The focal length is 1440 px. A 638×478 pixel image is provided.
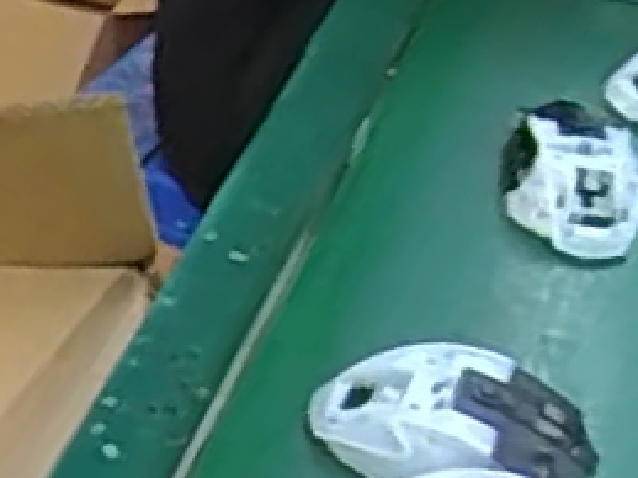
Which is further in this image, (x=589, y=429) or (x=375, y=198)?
(x=375, y=198)

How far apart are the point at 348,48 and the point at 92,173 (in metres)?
0.242

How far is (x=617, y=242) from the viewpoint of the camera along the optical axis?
722mm

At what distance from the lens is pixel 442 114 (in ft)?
2.617

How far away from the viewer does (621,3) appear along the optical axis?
2.979 feet

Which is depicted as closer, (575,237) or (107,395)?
(107,395)

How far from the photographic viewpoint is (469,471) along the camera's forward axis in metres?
0.563

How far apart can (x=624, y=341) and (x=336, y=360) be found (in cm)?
14.1

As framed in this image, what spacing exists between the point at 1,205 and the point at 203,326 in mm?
108

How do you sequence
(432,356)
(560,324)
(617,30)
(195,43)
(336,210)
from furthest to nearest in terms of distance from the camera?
(195,43) > (617,30) > (336,210) > (560,324) > (432,356)

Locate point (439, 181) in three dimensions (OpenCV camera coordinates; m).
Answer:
(0.063, -0.030, 0.760)

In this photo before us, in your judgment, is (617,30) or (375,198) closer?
(375,198)

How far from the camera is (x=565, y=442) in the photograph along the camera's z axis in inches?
23.54

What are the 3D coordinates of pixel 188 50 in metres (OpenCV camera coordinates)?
(-0.104, -0.150, 1.137)

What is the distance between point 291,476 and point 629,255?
22.0cm

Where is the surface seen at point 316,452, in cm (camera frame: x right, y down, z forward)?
(-0.1, 9.0, 61.0)

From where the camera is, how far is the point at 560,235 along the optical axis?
719 mm

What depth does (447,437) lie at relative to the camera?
1.924 feet

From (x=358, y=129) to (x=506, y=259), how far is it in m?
0.125

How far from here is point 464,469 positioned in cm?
56.5

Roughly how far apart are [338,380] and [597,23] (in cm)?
37.5

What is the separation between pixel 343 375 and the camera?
0.621 metres

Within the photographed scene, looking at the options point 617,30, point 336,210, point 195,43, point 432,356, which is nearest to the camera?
point 432,356
